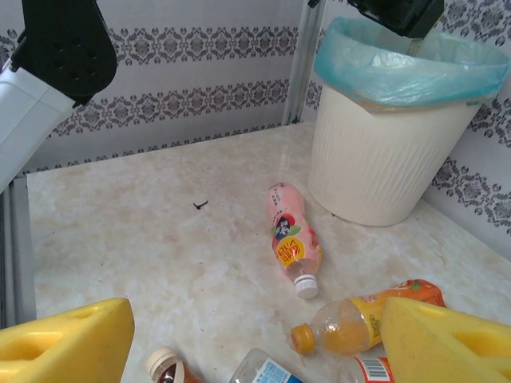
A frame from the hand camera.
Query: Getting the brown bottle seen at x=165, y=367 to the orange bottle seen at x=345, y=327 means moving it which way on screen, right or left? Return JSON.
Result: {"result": "right"}
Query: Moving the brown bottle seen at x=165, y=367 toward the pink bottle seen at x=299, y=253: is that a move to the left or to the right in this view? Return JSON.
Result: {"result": "right"}
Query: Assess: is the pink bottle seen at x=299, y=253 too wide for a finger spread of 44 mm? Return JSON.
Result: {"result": true}
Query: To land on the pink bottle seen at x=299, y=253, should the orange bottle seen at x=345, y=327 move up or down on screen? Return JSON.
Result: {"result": "up"}
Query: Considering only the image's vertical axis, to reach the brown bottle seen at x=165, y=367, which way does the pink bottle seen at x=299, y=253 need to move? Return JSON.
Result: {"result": "down"}
